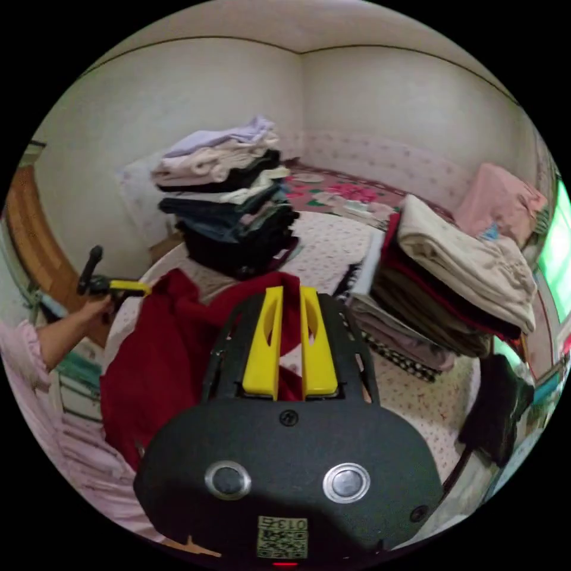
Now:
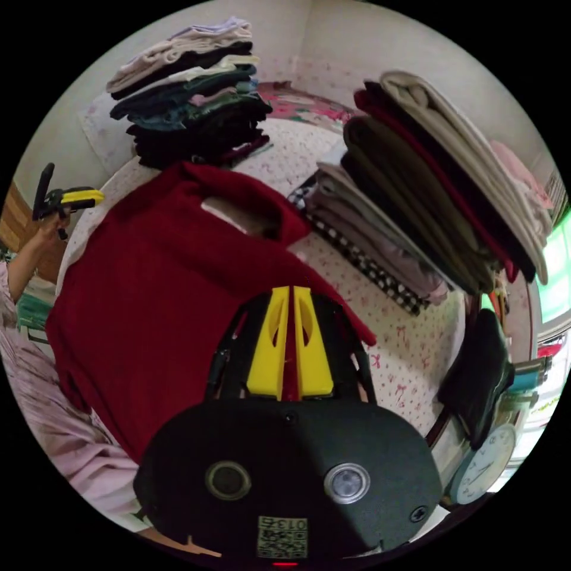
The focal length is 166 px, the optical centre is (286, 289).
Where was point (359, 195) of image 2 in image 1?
[382, 313]
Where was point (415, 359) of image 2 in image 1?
[435, 415]
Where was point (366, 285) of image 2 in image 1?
[391, 368]
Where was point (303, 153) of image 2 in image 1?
[328, 251]
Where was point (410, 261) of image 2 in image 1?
[422, 347]
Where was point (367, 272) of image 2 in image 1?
[391, 358]
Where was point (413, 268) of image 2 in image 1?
[425, 352]
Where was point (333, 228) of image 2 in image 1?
[364, 331]
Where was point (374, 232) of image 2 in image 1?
[394, 332]
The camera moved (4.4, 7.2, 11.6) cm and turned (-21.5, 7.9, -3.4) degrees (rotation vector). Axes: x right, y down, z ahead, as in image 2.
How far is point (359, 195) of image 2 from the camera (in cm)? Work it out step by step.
Same point in image 1: (382, 313)
Lens distortion: too large to triangulate
Estimated depth ≈ 20.0 cm
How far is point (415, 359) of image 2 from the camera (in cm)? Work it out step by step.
Same point in image 1: (435, 415)
Lens distortion: too large to triangulate
Estimated depth ≈ 25.7 cm
